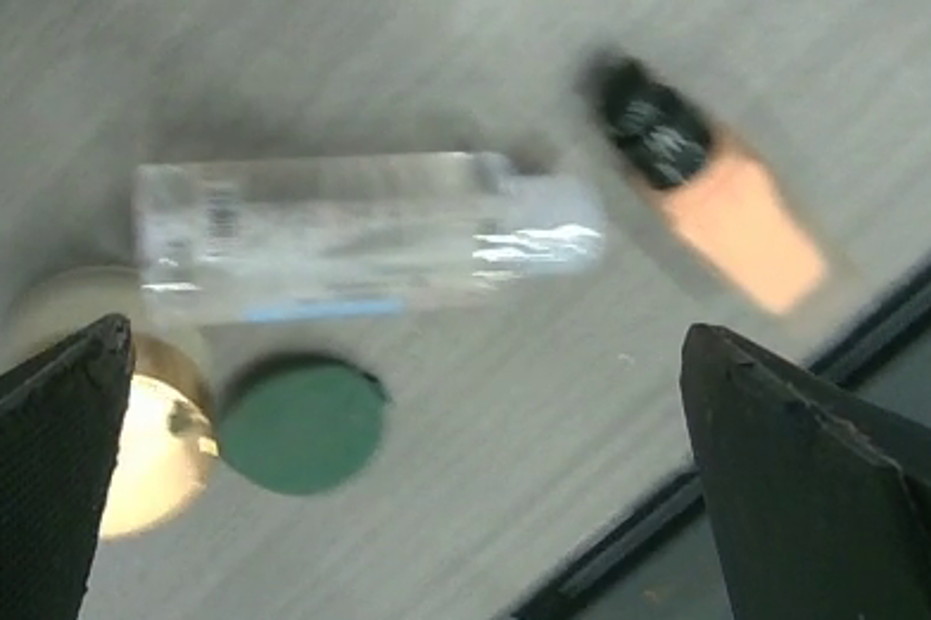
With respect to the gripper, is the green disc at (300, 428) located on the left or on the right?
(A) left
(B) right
(A)

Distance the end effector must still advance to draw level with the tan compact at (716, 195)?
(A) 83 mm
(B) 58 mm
(A)

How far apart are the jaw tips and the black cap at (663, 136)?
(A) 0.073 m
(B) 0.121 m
(B)

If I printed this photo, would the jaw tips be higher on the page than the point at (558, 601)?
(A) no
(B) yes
(B)

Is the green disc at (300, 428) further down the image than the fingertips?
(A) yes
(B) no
(A)

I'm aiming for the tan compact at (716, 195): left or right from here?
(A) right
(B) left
(A)

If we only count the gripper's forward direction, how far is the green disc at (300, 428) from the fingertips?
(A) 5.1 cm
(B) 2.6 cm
(A)

